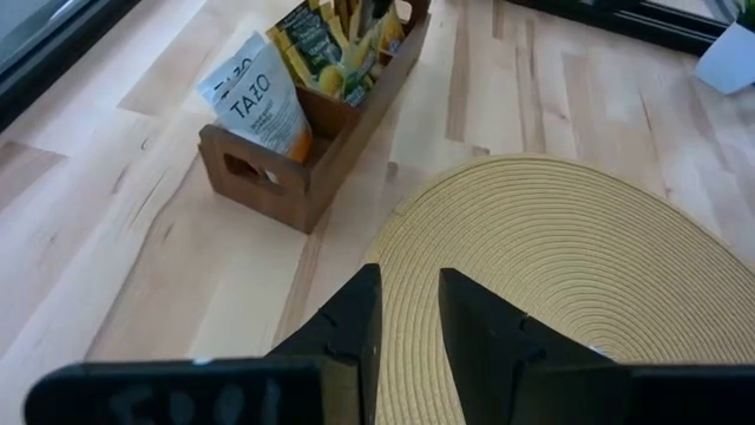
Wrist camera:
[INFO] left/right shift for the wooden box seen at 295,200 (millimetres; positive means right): -64
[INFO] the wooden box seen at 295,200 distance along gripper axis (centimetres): 13.2
